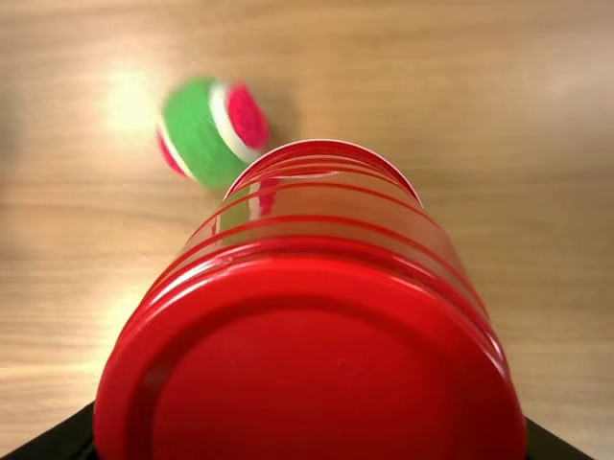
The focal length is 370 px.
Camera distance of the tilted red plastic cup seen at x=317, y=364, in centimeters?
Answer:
approx. 5.8cm
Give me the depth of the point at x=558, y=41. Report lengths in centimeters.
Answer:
approx. 26.1cm
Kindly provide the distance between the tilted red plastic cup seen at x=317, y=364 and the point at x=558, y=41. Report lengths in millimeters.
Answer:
approx. 313mm
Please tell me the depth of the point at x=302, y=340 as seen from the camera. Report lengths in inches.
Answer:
approx. 2.2in
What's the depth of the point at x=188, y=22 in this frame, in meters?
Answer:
approx. 0.274m
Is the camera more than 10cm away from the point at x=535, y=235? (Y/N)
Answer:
Y
